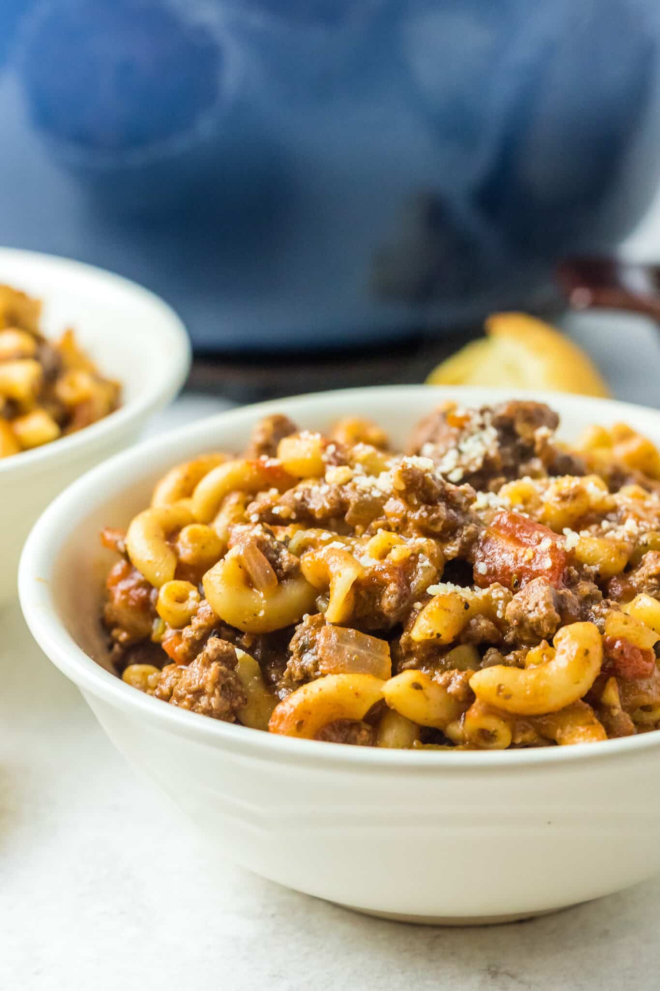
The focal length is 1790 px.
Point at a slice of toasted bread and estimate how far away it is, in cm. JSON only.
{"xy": [521, 359], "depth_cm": 61.9}
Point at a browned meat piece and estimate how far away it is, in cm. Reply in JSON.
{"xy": [489, 443], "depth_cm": 45.5}
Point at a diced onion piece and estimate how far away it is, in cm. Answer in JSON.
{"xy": [352, 653], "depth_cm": 38.9}
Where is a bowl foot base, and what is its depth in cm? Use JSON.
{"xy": [454, 918], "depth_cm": 39.0}
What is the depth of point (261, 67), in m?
0.59
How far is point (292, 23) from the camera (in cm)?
57.4
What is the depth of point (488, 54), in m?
0.60
